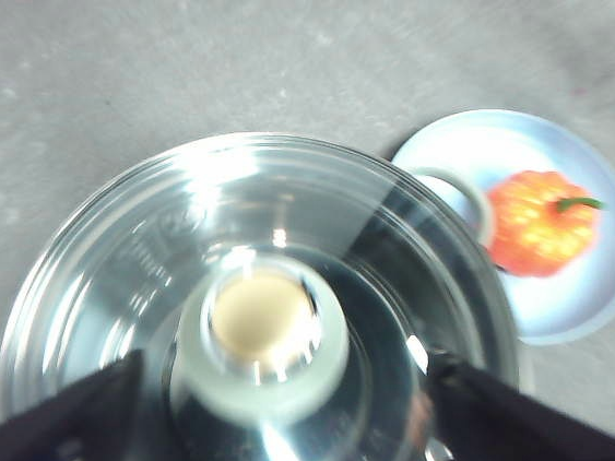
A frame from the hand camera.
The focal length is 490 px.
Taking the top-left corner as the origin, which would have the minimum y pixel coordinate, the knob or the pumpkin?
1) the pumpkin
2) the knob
1
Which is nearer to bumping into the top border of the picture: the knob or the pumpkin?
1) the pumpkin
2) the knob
1
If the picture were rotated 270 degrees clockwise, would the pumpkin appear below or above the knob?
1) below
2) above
2
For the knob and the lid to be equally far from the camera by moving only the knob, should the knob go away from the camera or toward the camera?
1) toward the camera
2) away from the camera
2
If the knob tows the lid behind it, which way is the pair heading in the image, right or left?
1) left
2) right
2
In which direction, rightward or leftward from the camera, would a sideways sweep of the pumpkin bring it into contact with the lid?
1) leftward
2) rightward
1
